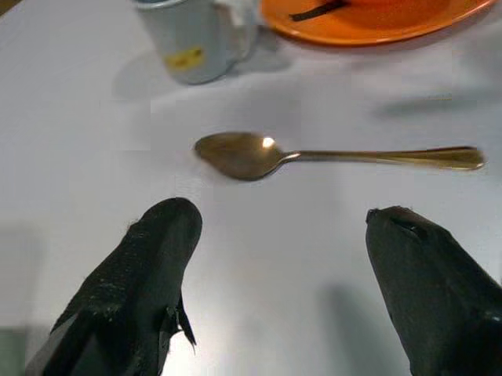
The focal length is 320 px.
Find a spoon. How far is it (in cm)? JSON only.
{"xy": [243, 156], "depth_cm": 24.0}
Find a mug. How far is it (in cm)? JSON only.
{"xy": [199, 38], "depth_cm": 26.0}
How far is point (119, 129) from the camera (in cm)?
29.6
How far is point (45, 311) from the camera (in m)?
0.213
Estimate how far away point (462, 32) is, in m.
0.256
